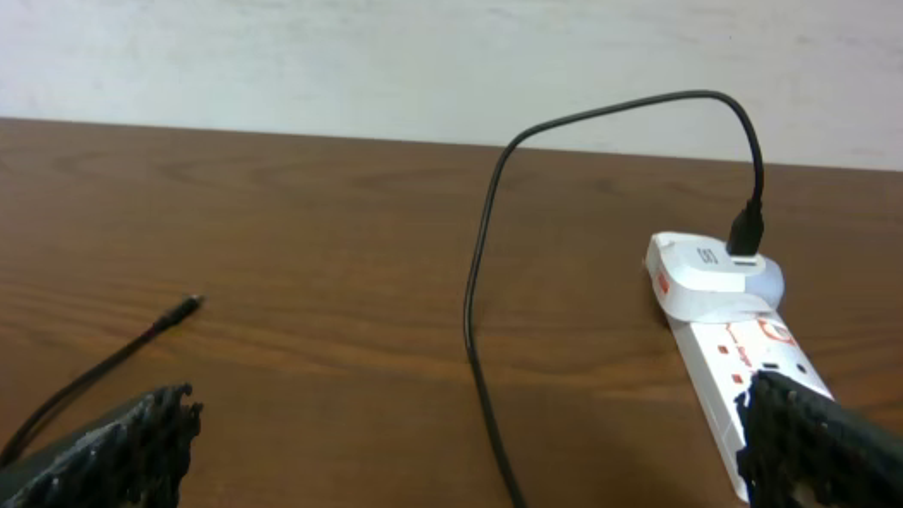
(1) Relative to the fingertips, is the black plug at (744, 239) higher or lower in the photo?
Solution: Higher.
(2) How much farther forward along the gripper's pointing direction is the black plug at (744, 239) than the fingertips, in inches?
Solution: 9.6 in.
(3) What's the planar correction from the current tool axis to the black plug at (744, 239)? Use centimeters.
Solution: 18.2 cm to the right and 7.8 cm down.
